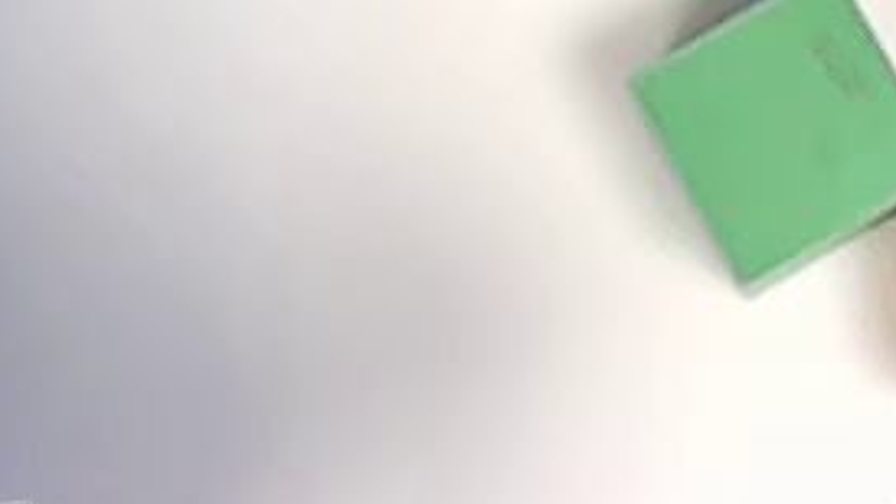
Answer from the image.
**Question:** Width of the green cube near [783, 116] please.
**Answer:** About 2.1 cm

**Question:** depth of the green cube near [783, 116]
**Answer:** About 16.2 cm

